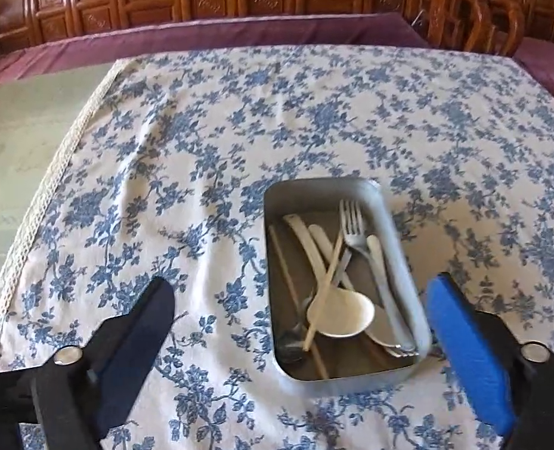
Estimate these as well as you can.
> How far does the steel fork @ <350, 223> sit from the counter @ <195, 157>? No need to be exact.
About 0.24 m apart.
> At what distance from the camera does the steel fork @ <350, 223> appear? No need to be exact.
0.39 m, roughly.
> Depth reading at the spot at <344, 40>? No need to be exact.
I'd estimate 1.02 m.
> How much distance separates the camera from the metal tray @ <405, 286>? No need to be exact.
0.30 m from the camera.
> Could you estimate how far the spot at <77, 175> is from the camera? No need to be exact.
Depth: 0.47 m.
